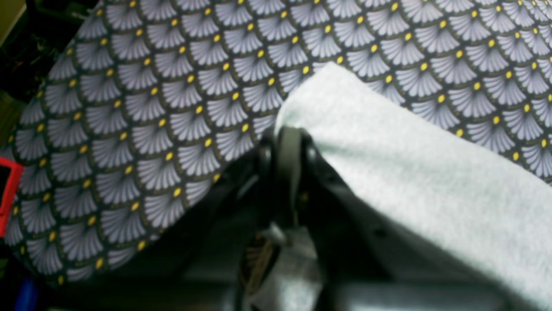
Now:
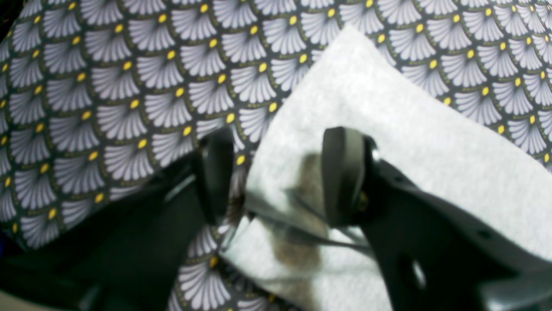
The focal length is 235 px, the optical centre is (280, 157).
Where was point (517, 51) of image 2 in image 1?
[506, 46]
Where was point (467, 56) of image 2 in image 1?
[456, 56]
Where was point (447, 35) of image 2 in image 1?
[435, 40]
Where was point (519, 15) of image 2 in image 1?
[505, 13]
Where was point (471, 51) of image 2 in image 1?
[459, 51]
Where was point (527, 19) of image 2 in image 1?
[514, 15]
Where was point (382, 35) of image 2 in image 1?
[374, 45]
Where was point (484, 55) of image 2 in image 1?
[472, 54]
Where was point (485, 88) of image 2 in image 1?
[477, 84]
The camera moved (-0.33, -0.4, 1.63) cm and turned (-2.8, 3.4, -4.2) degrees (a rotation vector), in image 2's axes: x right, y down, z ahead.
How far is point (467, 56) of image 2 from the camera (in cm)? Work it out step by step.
Match in image 1: (456, 56)
Lens distortion: small
Corrected for the turn = (456, 56) rotated by (2.8, -3.4, 4.2) degrees = (445, 59)
Shift in x = 445 - 467 = -22 px
Pixels from centre = 445 - 280 = 165 px
Depth = (focal length * move right - pixels from centre * move ahead) / shift = (235 * (-0.33) - 165 * 1.63) / (-22) = (-77.55 - 268.95) / (-22) = -346.5 / (-22) = 15.8 cm
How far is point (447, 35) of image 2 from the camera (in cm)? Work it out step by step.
Match in image 1: (435, 40)
Lens distortion: small
Corrected for the turn = (435, 40) rotated by (2.8, -3.4, 4.2) degrees = (427, 41)
Shift in x = 427 - 447 = -20 px
Pixels from centre = 427 - 280 = 147 px
Depth = (focal length * move right - pixels from centre * move ahead) / shift = (235 * (-0.33) - 147 * 1.63) / (-20) = (-77.55 - 239.61) / (-20) = -317.16 / (-20) = 15.9 cm
